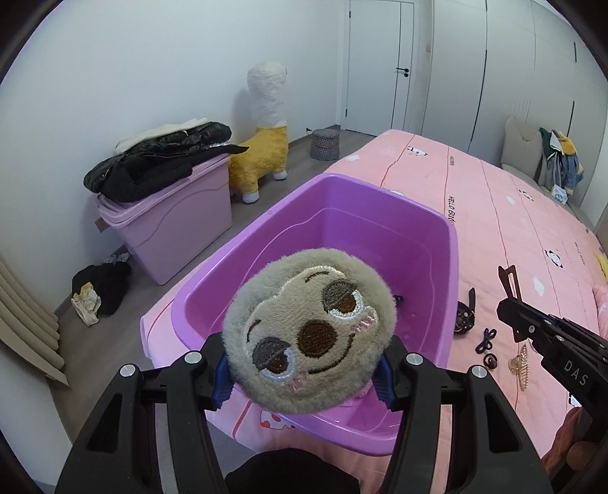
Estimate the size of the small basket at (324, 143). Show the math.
Real size ~ 26.1 cm
Edge pixels: (310, 144), (339, 145)
Size in the image = sqrt((339 - 310)**2 + (145 - 144)**2) = 29 px
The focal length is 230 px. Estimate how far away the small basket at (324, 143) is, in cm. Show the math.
Distance from the camera = focal length * real size / size in the image = 230 * 26.1 / 29 = 207.0 cm
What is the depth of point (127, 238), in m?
0.769
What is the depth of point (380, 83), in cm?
220.9
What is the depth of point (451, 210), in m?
0.682
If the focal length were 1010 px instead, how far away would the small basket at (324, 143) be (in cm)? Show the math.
Distance from the camera = focal length * real size / size in the image = 1010 * 26.1 / 29 = 909.0 cm
